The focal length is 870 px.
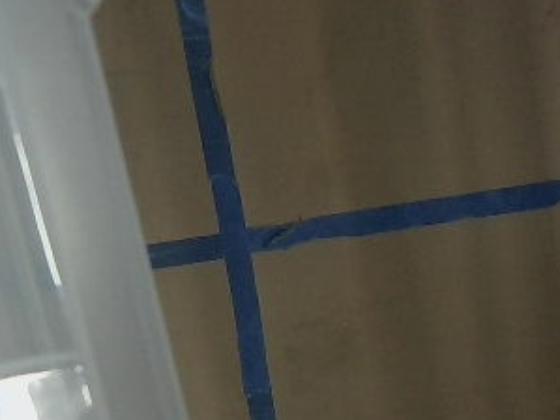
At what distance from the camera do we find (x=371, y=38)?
308 millimetres

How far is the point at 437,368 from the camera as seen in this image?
1.118ft

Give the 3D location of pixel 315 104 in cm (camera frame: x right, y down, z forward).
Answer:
(1.3, -3.8, 31.3)

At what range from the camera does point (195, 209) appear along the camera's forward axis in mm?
321

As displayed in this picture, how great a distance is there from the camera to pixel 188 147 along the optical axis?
31.5cm

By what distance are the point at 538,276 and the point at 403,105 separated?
0.084m

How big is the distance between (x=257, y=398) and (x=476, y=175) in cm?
12.0

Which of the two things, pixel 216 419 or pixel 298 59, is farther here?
pixel 216 419

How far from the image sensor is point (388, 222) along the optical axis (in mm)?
325

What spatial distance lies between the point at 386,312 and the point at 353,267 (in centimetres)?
2.3

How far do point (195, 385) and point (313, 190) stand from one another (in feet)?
0.295

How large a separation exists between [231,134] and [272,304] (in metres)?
0.067

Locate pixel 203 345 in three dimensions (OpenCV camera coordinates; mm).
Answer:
(-30, 52, 335)

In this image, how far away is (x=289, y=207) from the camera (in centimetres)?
32.2

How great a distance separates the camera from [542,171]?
322 mm

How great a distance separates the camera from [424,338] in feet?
1.107

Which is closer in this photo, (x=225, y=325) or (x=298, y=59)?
(x=298, y=59)

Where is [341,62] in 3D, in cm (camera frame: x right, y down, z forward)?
(2.2, -5.2, 31.0)

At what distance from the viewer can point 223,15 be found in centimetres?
30.4

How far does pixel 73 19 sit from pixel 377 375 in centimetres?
17.5
